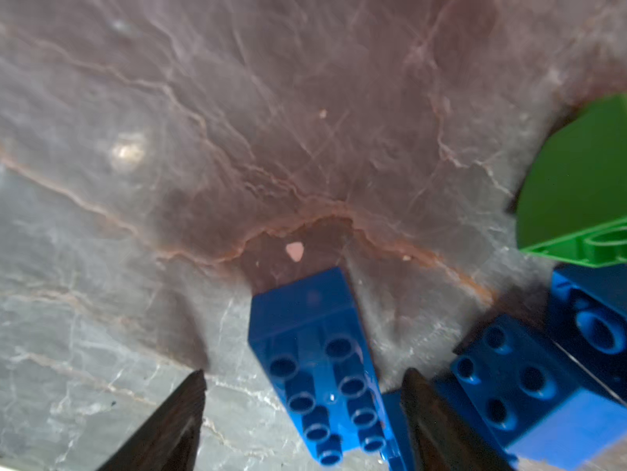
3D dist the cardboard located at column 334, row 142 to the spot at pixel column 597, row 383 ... Cardboard not visible.
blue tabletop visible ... No.
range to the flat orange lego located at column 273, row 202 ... Flat orange lego not visible.
